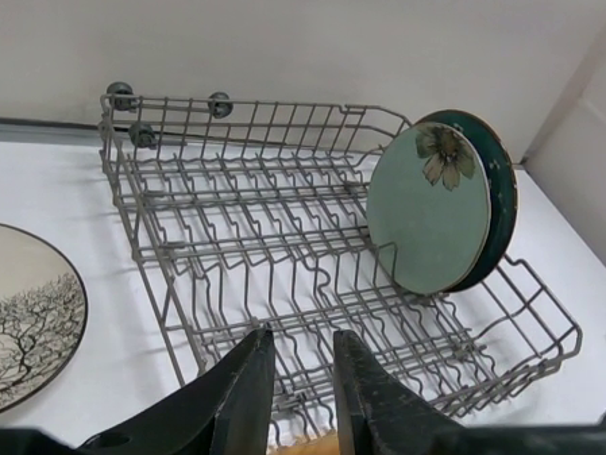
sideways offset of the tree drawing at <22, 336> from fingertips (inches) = left: 10.0
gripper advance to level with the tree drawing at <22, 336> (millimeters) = 168
